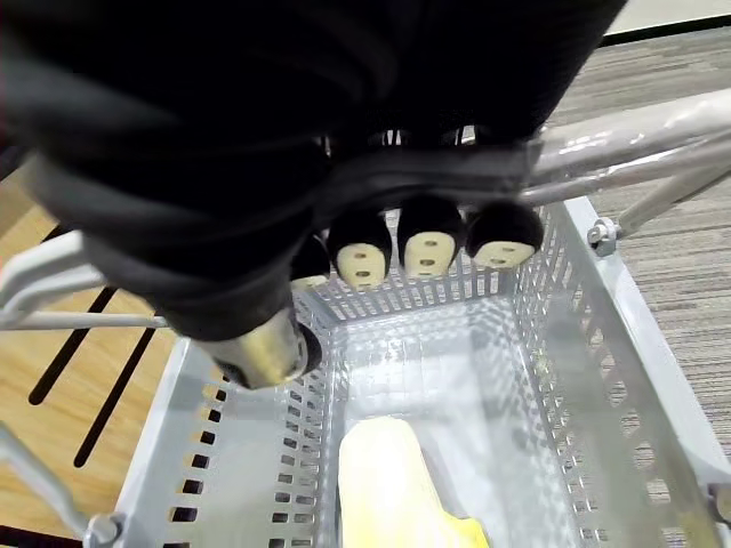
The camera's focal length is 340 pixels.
I need to know: is the surface at (177, 388) nearer the camera than the surface at (501, 442) is? (Y/N)
Answer:
Y
Which object has the greater depth, the surface at (567, 198) or the surface at (484, 411)?
Answer:
the surface at (484, 411)
Depth-wise, the surface at (288, 274) or the surface at (176, 428): which comes first?
Answer:
the surface at (288, 274)
how far away is the surface at (501, 442) from the surface at (167, 313)
(in millimeters)
Answer:
about 309 millimeters
what is distance of the surface at (167, 313) to the camera
(in millimeters)
Answer:
about 66 millimeters
how far between the surface at (288, 274) and the surface at (177, 388)
(in millimeters)
Answer:
about 167 millimeters
Judging from the image, how far is the surface at (176, 428) from the surface at (567, 198)? (in millimeters)
Answer:
about 213 millimeters
